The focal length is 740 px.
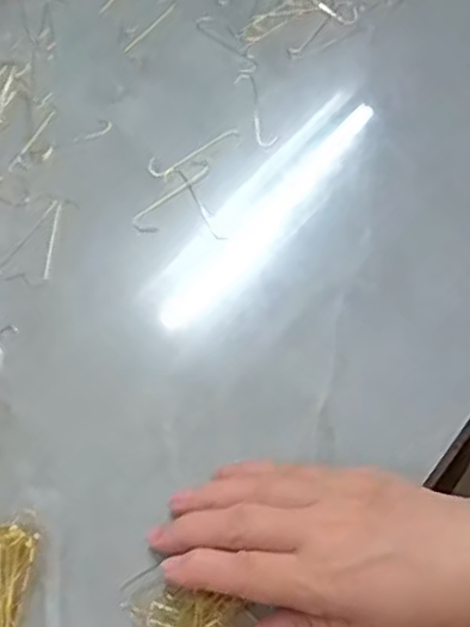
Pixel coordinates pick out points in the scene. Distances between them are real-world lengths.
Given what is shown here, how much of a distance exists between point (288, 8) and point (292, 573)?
409 mm

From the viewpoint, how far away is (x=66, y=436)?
15.34 inches

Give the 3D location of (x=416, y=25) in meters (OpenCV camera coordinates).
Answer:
(0.128, -0.201, 0.523)

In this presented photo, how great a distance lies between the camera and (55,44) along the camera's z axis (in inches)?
21.35

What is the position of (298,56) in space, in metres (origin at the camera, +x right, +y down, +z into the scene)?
(0.045, -0.179, 0.524)

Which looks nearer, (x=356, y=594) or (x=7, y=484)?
(x=356, y=594)

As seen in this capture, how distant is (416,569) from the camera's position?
0.297 metres

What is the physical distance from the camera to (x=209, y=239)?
17.48 inches

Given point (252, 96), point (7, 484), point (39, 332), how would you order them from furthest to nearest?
point (252, 96)
point (39, 332)
point (7, 484)

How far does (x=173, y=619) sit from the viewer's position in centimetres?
33.8

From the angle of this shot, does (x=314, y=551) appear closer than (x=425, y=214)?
Yes

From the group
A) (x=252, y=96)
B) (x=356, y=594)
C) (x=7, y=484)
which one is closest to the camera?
(x=356, y=594)

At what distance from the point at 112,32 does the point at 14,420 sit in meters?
0.301

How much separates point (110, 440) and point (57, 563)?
0.067 m

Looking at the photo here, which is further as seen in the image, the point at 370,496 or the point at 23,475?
the point at 23,475

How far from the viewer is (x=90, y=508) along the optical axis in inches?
14.55

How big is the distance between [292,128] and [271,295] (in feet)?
0.420

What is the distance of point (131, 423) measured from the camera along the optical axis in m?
0.391

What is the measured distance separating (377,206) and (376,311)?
0.070 metres

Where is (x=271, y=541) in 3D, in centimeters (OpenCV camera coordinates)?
(1.6, 10.0, 31.7)

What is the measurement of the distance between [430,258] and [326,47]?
0.617 feet

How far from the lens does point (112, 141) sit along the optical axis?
1.614 feet

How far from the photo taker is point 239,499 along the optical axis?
33.9 centimetres
